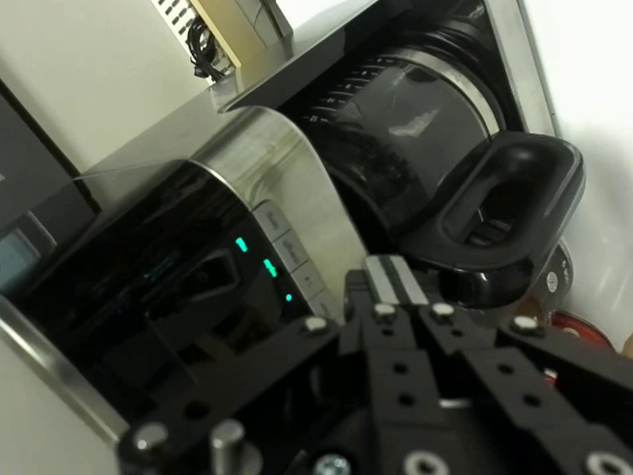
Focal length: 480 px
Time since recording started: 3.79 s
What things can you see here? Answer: Coffee maker, carafe, gripper, a black cable
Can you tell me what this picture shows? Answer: A black and silver coffee maker with its carafe in place is seen at a tilt, with a dark mechanical gripper reaching in from the bottom of the view.
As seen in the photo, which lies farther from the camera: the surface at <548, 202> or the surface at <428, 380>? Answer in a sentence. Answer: Of the surface at <548, 202> and the surface at <428, 380>, the one sitting further away is the surface at <548, 202>.
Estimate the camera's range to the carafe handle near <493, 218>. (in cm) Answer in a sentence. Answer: The estimated depth of the carafe handle near <493, 218> from the camera is 30.0 centimeters.
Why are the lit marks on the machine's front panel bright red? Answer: They're not red; they're green.
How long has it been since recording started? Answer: 3.79 s
